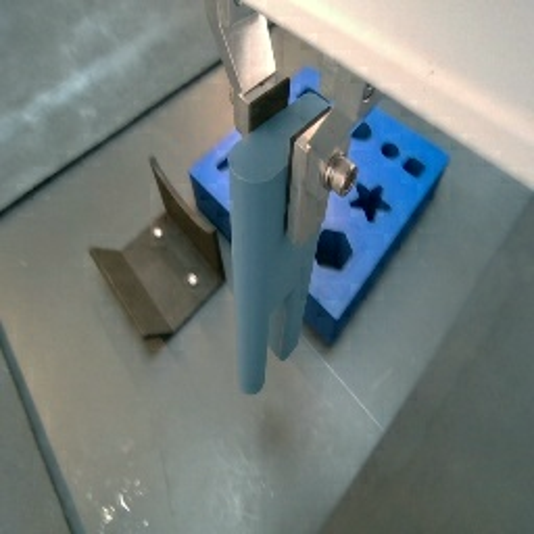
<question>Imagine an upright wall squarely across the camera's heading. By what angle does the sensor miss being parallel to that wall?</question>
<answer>55 degrees</answer>
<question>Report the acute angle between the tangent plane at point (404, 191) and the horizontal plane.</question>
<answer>0 degrees</answer>
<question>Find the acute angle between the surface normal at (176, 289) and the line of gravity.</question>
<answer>1 degree</answer>
